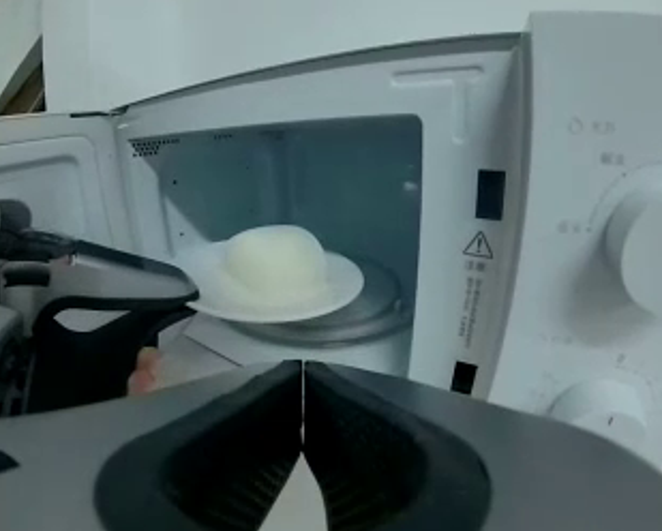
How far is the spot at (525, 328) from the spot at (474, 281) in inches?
~1.4 inches
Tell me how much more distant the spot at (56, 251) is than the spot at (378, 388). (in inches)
It's 1.5 inches deeper.
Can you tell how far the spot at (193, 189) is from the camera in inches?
Depth: 13.8 inches.
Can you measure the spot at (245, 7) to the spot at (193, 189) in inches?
About 14.3 inches apart.
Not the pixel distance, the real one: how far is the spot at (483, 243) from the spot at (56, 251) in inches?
I'd say 8.0 inches.
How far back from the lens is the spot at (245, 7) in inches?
Around 17.0 inches.
